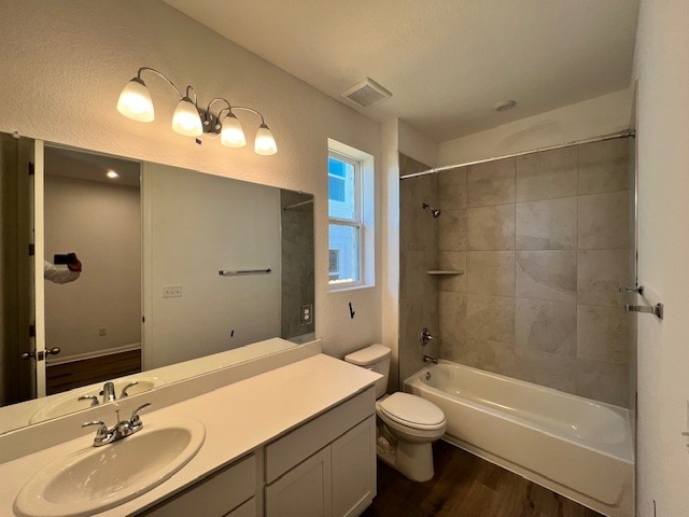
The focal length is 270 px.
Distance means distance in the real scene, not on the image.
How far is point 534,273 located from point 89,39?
3001 mm

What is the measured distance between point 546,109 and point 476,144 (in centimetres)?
57

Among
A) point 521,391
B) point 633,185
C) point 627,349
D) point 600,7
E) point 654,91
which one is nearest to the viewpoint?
point 654,91

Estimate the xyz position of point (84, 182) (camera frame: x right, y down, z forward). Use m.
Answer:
(-1.03, -0.30, 1.09)

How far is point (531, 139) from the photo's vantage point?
2.32 metres

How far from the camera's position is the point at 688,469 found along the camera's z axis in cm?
54

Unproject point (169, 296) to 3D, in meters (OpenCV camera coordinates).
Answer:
(-0.82, 0.18, 1.29)

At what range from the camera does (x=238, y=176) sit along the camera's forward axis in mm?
1505

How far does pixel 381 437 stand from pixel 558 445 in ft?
3.58

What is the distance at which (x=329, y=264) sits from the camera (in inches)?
83.4

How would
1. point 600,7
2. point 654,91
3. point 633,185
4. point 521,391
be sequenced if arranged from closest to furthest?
point 654,91 → point 600,7 → point 633,185 → point 521,391

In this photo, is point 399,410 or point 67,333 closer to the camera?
point 67,333

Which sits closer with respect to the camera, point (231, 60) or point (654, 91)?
point (654, 91)

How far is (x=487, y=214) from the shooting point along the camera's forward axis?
8.23 ft

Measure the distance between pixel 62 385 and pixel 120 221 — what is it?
0.65 metres

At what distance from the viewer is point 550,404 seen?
85.9 inches

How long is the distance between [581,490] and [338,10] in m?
2.89

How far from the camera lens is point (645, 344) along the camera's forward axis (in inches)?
44.1

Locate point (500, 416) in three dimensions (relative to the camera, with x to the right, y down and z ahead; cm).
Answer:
(107, 108, 188)

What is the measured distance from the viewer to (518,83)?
1.85 meters

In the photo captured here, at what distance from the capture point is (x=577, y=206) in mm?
2094

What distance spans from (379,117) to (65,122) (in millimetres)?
1969
